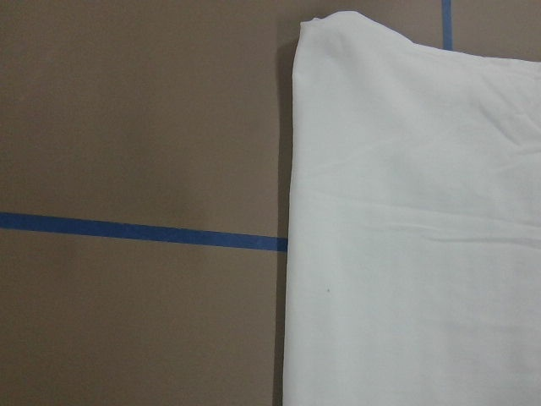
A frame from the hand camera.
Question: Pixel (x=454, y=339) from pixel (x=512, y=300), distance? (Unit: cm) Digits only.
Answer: 6.5

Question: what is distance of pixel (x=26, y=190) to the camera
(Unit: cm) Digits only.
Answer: 24.8

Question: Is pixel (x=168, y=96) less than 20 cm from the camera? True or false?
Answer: False.

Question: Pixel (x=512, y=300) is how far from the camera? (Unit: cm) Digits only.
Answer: 32.2

